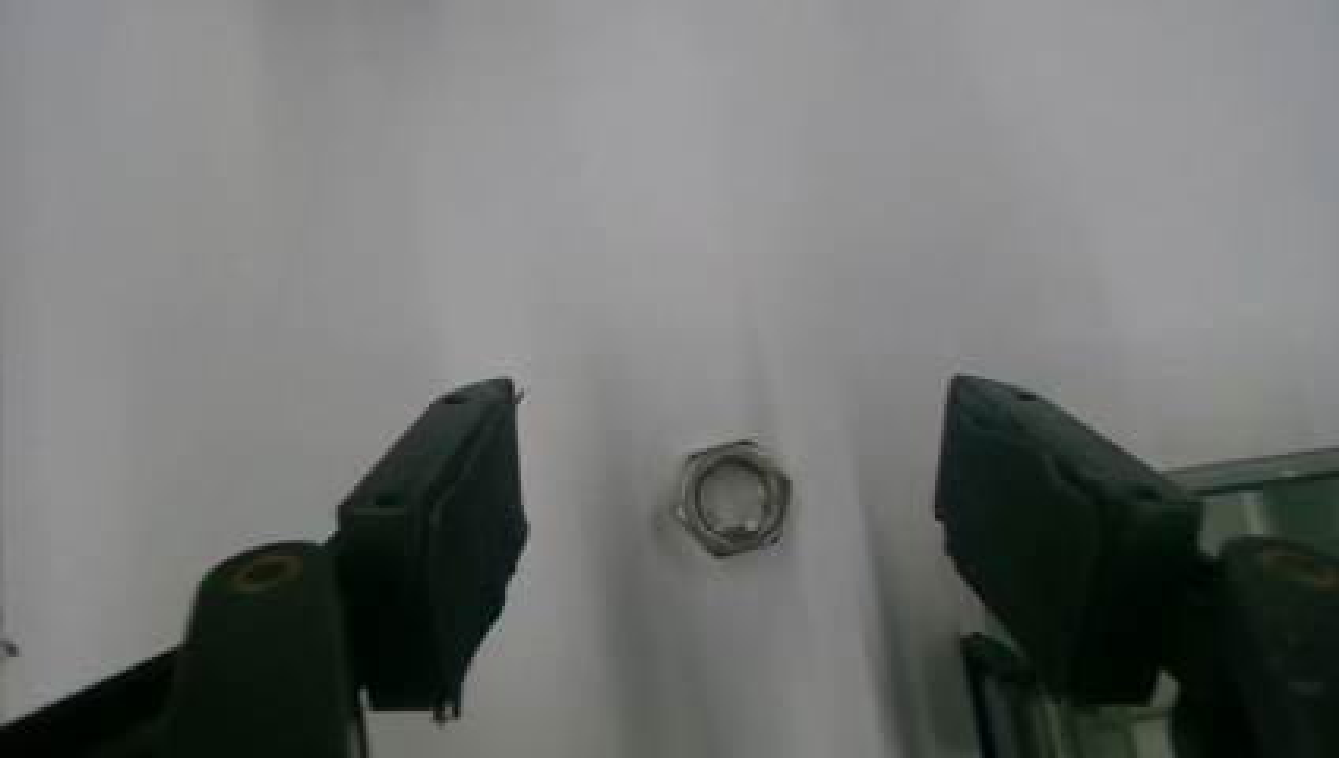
the hex nut width, estimated ... 2 cm
the hex nut z distance from camera ... 13 cm
